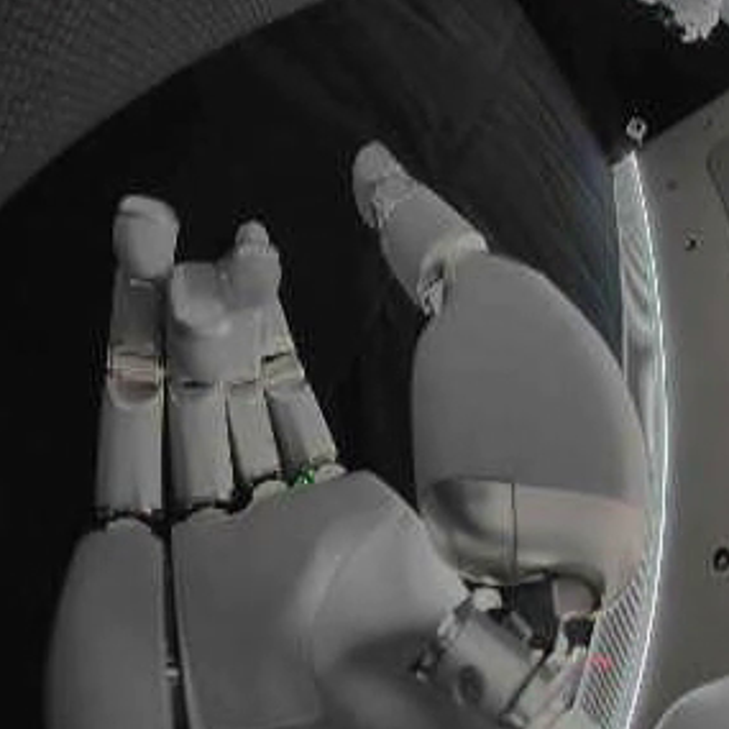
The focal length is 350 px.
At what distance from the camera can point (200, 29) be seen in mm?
219

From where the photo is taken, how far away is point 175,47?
0.685 feet

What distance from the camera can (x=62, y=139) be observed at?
6.65 inches

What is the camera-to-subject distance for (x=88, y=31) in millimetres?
123

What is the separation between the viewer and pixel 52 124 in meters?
0.149

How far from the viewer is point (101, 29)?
0.130m

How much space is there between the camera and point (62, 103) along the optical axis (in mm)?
146
